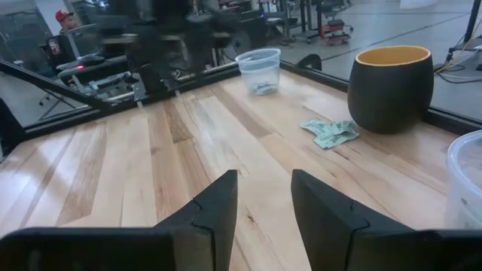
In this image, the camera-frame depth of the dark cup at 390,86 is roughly 30 centimeters.
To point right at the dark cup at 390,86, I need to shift 17 centimeters right and 1 centimeter up.
